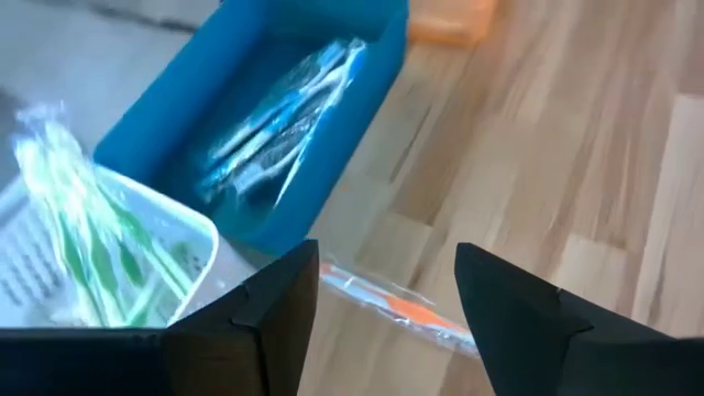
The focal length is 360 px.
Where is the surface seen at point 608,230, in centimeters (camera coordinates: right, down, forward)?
(17.6, 2.0, 24.3)

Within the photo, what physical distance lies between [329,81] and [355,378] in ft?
0.834

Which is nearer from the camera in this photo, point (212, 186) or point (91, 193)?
point (91, 193)

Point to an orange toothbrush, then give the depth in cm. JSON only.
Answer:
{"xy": [413, 311], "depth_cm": 24.6}

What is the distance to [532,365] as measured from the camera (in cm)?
6.7

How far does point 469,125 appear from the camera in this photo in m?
0.307

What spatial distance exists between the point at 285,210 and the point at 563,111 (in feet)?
0.790

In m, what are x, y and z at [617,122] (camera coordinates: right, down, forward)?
(0.209, -0.062, 0.279)

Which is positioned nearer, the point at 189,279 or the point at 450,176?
the point at 189,279

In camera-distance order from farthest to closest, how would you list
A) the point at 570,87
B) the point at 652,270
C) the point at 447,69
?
the point at 447,69 → the point at 570,87 → the point at 652,270

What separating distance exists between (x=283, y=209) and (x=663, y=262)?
251 mm

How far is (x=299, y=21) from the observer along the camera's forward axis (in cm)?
38.7

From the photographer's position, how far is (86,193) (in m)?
0.243

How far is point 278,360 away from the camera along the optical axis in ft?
0.229

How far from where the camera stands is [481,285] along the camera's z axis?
0.087 m

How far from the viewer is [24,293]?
280 mm

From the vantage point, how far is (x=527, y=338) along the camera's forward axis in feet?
0.226

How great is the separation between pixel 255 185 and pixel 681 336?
31.7 centimetres
